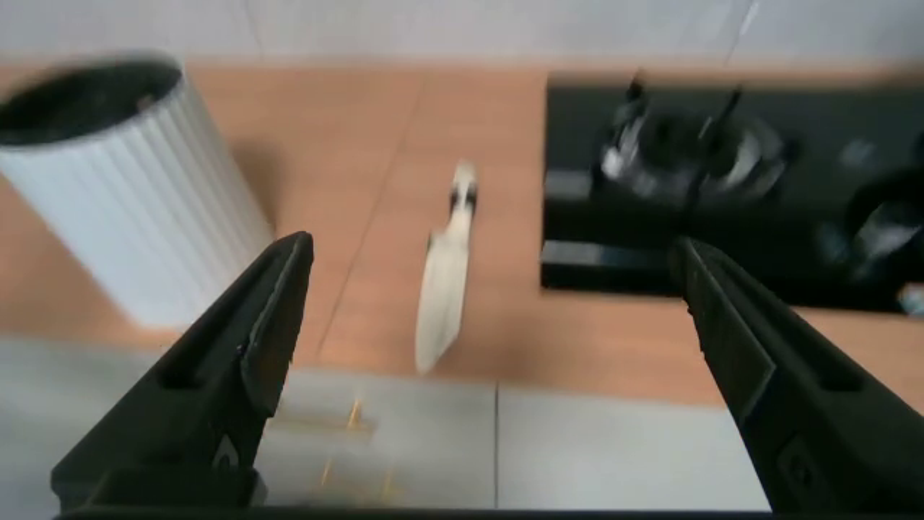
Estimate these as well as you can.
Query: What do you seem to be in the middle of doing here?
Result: I seem to be reaching for the pale, bladed utensil on the kitchen counter.
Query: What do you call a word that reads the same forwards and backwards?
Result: A palindrome
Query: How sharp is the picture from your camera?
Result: The picture is rather blurry, and the objects on the counter have soft edges.
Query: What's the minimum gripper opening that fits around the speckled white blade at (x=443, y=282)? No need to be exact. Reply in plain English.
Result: The speckled white blade at (x=443, y=282) has a width of 4 cm.
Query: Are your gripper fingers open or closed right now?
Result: Wide open
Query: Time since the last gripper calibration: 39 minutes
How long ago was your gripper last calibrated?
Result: My gripper was last calibrated 39 minutes ago.
